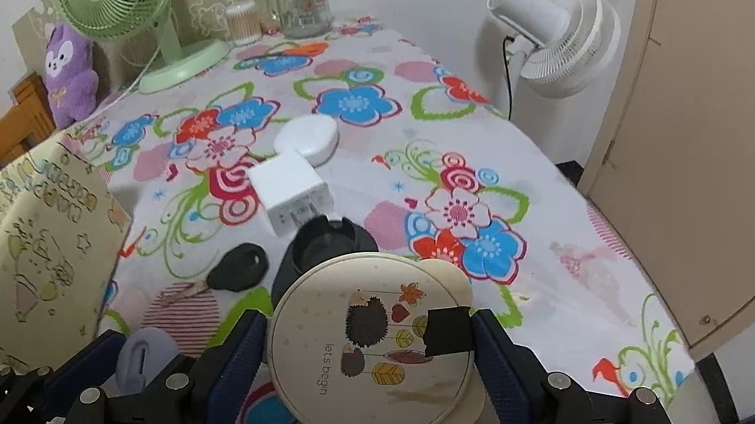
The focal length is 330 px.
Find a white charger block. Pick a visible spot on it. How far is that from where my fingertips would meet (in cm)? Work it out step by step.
Where the fingertips would meet: at (370, 319), depth ≈ 12.9 cm
White charger block: at (292, 193), depth ≈ 18.2 cm
Ahead = object depth − fingertip depth = 18.2 − 12.9 = 5.3 cm
Right of the fingertips ≈ -4.4 cm
Down from the fingertips ≈ -5.7 cm
Straight-line distance = √(ahead² + right² + down²) = √(5.3² + (-4.4)² + (-5.7)²) = 8.9 cm
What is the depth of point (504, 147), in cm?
23.6
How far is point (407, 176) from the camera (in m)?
0.219
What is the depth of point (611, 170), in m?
0.972
